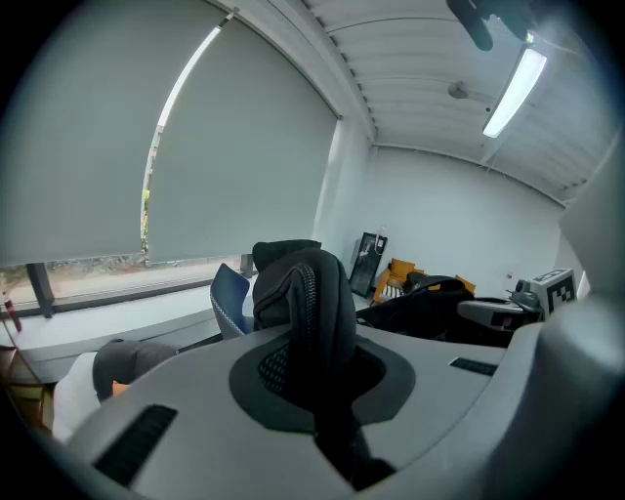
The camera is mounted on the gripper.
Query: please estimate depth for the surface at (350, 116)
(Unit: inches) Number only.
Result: 59.3
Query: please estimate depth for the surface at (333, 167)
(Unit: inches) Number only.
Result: 67.4
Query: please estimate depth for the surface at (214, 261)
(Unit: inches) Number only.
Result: 49.7
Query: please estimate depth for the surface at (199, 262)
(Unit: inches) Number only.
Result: 44.7
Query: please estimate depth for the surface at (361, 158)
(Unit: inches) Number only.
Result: 81.5
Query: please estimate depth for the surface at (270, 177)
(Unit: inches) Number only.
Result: 44.5
